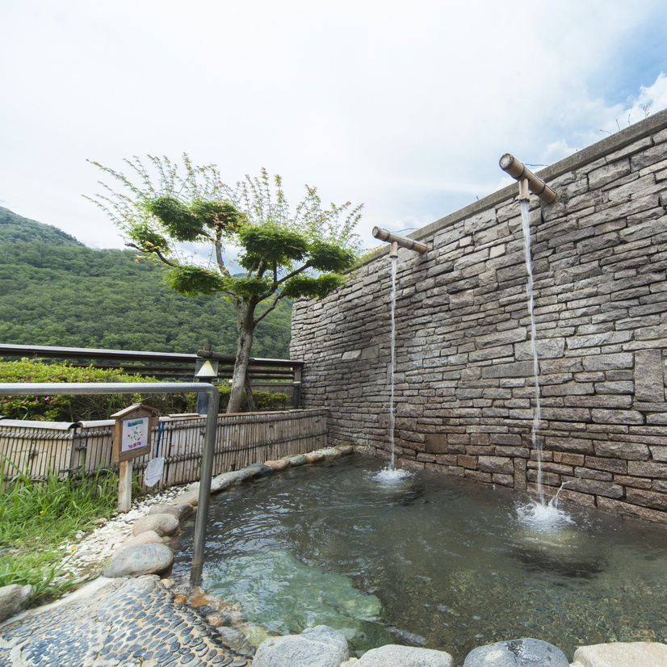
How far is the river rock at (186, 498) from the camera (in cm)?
309.6
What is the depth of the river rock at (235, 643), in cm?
141.9
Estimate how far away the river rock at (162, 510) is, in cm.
275.6
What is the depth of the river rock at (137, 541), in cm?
220.3
